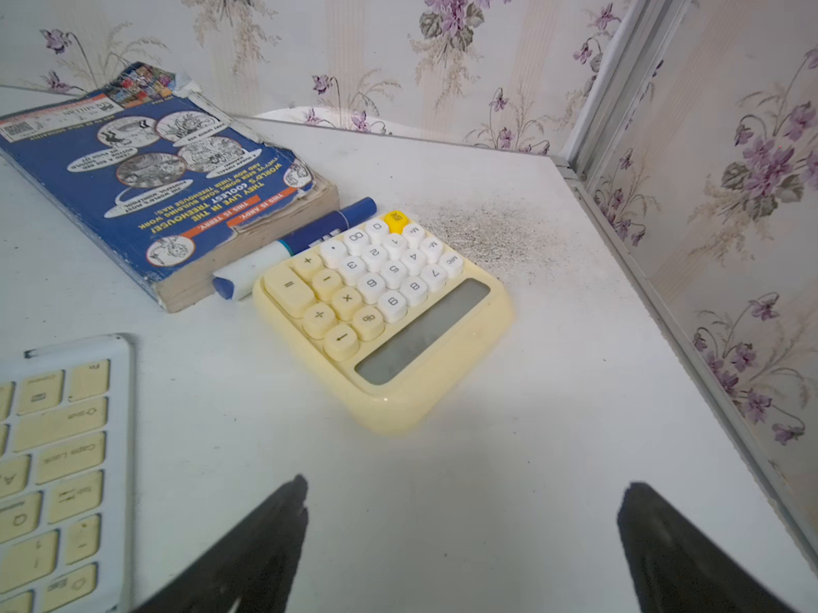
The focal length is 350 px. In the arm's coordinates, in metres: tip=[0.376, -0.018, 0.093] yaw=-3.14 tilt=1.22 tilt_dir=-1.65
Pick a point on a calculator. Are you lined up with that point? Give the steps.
Calculator: pixel (387, 311)
Going straight down, the gripper lands at: (419, 558)
Offset right in the picture ≈ -0.032 m
Offset up in the picture ≈ 0.111 m
Picture right, in the arm's axes = (cos(yaw), sin(yaw)) = (cos(-3.14), sin(-3.14)) = (-1.000, -0.002)
Picture up, in the arm's axes = (-sin(yaw), cos(yaw)) = (0.002, -1.000)
Move = offset right × picture right + offset up × picture up = -0.032 × (-1.000, -0.002) + 0.111 × (0.002, -1.000) = (0.032, -0.111) m
New position = tip + move = (0.376, -0.018) + (0.032, -0.111) = (0.408, -0.129) m
Length of the move = √(0.032² + (-0.111)²) = 0.116 m
Lined up (within 0.02 m)? 0.116 ≥ 0.02, so no
